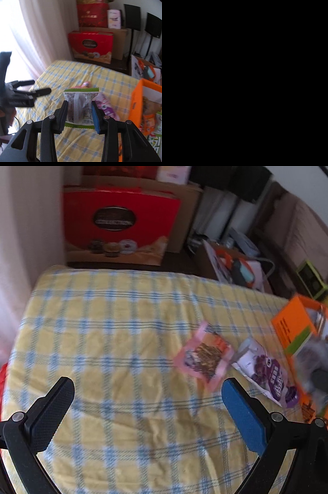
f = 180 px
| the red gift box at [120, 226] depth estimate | 0.40m |
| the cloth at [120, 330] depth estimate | 0.20m |
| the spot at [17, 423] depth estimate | 0.05m |
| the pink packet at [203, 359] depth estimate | 0.20m |
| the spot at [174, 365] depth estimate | 0.19m |
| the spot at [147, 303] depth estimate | 0.22m |
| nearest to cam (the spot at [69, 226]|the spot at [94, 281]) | the spot at [94, 281] |
